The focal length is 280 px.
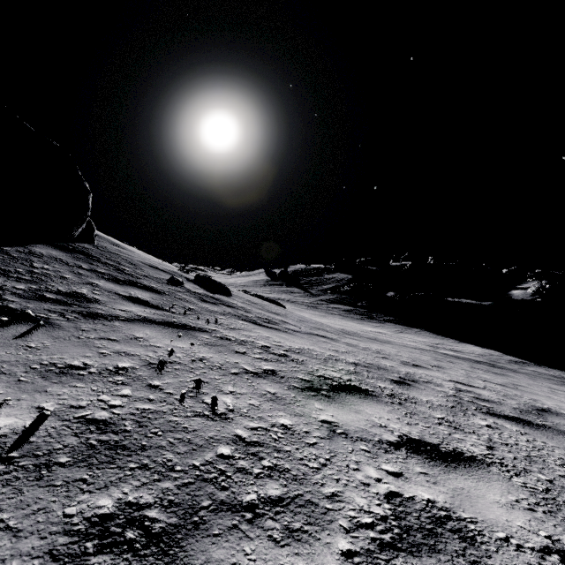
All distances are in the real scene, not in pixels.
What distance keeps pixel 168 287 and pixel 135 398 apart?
15.8ft

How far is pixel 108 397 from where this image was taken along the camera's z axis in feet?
5.33

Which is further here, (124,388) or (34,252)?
(34,252)

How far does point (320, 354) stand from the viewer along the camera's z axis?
4328mm

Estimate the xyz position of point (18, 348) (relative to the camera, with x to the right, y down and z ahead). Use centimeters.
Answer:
(-181, 45, 194)

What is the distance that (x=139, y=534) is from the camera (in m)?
0.91

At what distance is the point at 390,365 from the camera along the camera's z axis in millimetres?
5238

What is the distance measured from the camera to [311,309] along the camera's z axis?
30281 millimetres

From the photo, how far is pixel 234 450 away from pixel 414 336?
25734 millimetres

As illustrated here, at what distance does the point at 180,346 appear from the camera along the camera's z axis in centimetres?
283

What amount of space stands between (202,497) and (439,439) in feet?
6.49

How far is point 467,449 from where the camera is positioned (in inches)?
85.7

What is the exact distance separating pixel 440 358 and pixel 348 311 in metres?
22.8

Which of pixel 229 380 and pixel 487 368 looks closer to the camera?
pixel 229 380

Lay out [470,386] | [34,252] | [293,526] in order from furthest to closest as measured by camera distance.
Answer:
[470,386] > [34,252] > [293,526]

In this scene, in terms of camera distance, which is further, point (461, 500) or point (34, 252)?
point (34, 252)

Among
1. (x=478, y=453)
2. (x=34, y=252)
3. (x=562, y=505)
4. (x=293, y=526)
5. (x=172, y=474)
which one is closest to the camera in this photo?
(x=293, y=526)

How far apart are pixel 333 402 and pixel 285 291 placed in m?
42.6

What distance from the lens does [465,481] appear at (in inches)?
66.4

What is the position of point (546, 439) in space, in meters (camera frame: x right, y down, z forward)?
(2.78, 1.65, 2.97)

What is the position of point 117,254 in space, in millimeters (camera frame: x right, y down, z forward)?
(-4603, -778, 7898)

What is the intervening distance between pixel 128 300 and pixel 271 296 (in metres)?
34.0

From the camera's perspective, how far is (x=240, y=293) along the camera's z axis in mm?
10508
